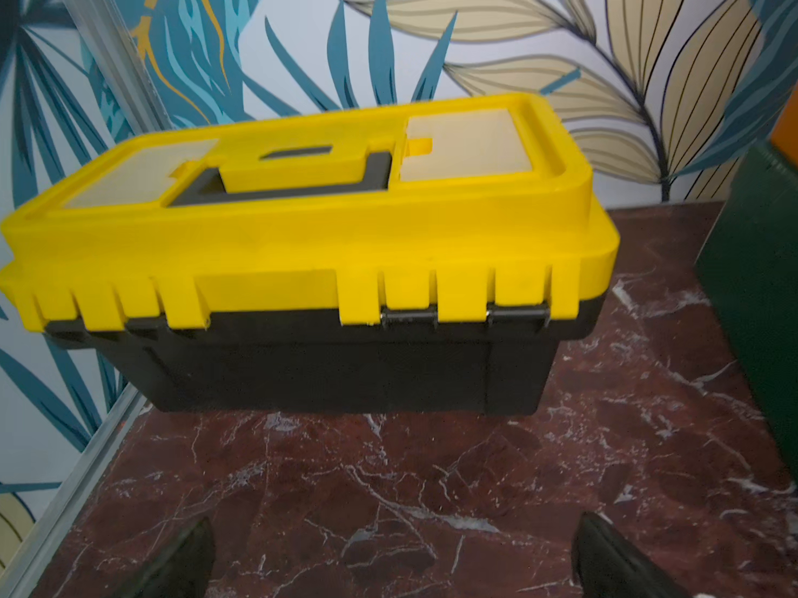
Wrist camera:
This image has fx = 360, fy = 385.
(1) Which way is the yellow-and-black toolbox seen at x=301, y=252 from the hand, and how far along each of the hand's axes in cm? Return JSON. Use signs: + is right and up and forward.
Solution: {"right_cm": -4.7, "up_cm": 3.3, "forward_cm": 12.1}
